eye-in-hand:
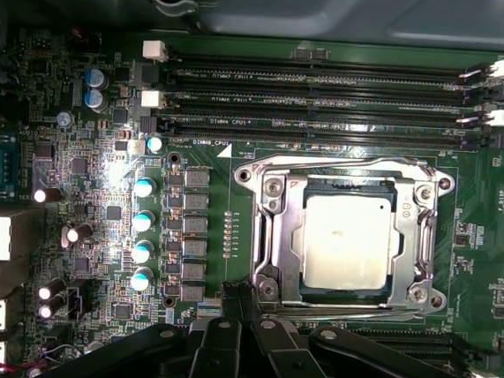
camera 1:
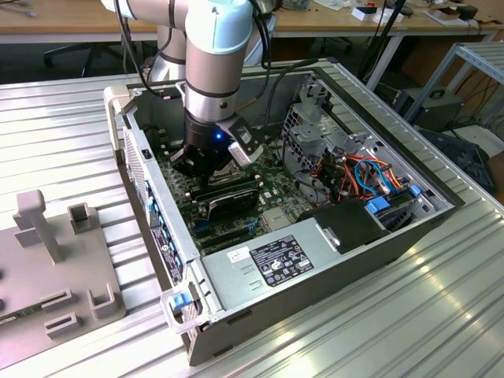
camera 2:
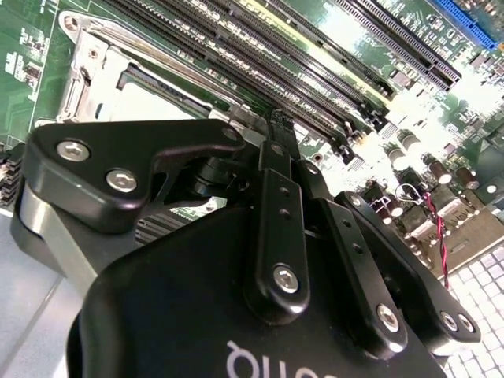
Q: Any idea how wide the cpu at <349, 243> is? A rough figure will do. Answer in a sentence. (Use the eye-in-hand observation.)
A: To grasp the cpu at <349, 243>, the gripper must open about 4 cm.
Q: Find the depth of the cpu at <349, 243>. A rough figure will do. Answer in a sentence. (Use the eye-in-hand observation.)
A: The cpu at <349, 243> lies at roughly 16 cm from the camera.
